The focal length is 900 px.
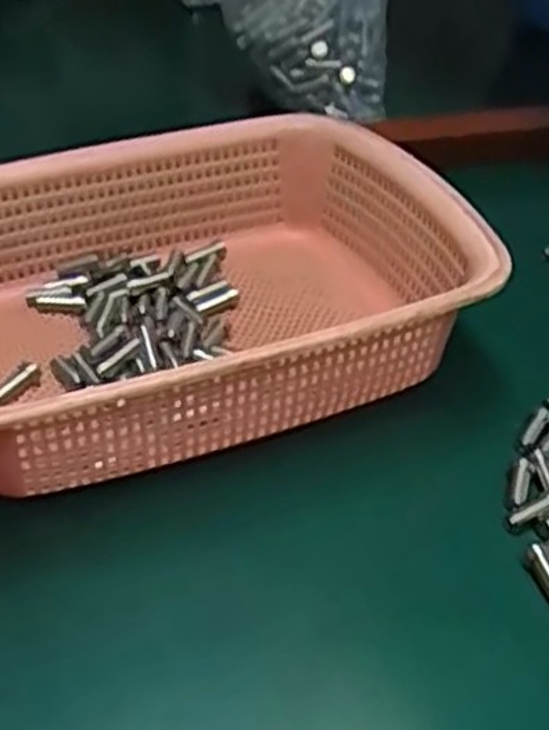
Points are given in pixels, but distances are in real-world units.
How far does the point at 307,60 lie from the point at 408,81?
57.5 cm

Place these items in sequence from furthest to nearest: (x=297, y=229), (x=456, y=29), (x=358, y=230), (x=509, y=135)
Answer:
(x=456, y=29)
(x=509, y=135)
(x=297, y=229)
(x=358, y=230)

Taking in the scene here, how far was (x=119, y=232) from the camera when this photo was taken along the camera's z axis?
0.56m

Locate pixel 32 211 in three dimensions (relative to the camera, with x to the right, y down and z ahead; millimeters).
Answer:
(-141, -89, 531)

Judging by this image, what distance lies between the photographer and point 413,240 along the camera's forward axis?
1.621ft

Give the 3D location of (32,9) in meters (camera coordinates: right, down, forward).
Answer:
(-0.282, -0.411, 1.083)

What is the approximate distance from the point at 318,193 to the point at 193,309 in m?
0.12

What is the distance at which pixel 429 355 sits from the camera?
448 mm

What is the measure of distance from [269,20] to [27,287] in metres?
0.30

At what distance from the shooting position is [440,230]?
0.48 m

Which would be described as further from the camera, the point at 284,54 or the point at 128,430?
the point at 284,54

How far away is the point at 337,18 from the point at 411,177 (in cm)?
24.0

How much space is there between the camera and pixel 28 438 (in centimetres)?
37.0

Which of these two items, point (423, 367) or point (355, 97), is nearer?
point (423, 367)

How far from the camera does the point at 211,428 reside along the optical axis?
16.16 inches

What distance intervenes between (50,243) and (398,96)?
79.9cm

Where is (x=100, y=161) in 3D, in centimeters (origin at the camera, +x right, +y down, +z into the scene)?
(-9.9, -11.5, 52.5)

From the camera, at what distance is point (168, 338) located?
50.3 cm

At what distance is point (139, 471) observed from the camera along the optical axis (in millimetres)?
419

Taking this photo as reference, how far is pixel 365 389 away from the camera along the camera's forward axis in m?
0.44

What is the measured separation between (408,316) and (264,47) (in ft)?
1.22

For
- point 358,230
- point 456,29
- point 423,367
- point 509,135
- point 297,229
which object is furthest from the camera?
point 456,29
